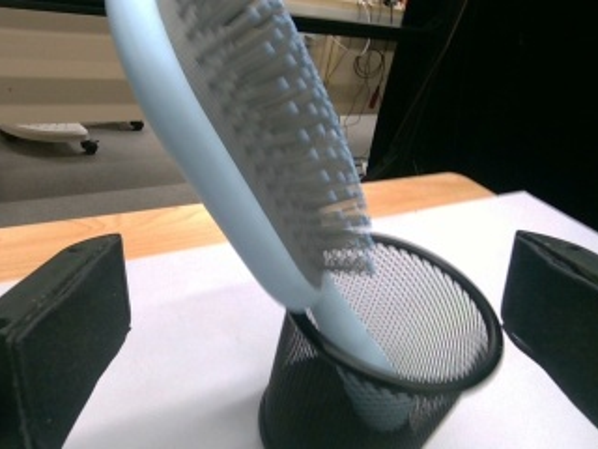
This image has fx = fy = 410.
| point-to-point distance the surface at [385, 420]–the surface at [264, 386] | 9.7 cm |
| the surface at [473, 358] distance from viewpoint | 16.0 cm |
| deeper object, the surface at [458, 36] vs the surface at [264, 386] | the surface at [458, 36] |
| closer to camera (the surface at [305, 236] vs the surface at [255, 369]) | the surface at [305, 236] |
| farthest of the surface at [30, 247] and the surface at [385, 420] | the surface at [30, 247] |
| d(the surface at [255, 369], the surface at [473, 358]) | 12.9 cm |
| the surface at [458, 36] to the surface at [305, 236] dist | 132.4 cm |
